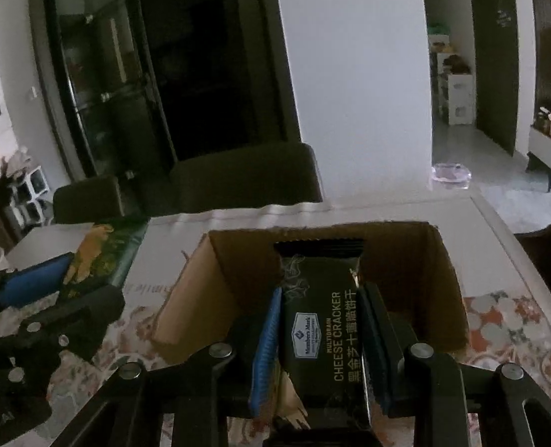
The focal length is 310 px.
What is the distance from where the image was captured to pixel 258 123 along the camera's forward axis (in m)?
1.520

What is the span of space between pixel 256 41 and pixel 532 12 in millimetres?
1991

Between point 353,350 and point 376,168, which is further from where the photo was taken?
point 376,168

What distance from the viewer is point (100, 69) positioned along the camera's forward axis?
1.434m

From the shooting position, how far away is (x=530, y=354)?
241 millimetres

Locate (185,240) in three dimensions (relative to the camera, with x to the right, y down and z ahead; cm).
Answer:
(-19.0, 3.7, 62.8)

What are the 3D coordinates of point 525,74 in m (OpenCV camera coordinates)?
(1.897, -1.163, 1.590)

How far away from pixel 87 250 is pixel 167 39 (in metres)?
1.585

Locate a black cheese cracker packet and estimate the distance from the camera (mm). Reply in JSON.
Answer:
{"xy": [323, 340], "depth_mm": 99}

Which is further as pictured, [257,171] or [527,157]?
[527,157]

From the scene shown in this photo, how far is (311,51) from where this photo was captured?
44.42 inches

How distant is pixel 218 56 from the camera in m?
1.380

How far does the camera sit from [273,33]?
1108 mm

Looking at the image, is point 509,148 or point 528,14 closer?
point 528,14

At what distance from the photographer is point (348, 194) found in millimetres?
1482

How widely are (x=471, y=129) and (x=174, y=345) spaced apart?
3.570 metres

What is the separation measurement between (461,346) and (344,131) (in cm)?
126.3

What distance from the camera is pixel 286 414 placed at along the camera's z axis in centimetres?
8.5
